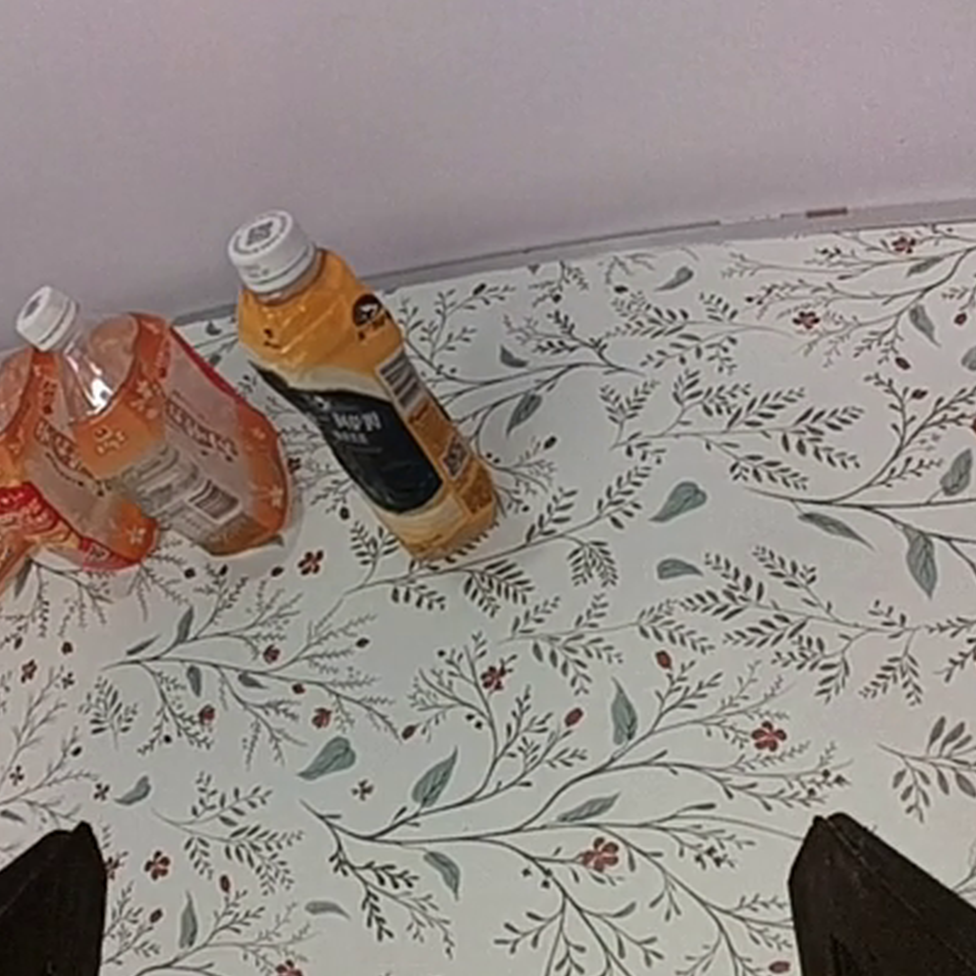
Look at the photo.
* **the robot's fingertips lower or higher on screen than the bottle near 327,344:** lower
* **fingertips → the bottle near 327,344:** 0.25 metres
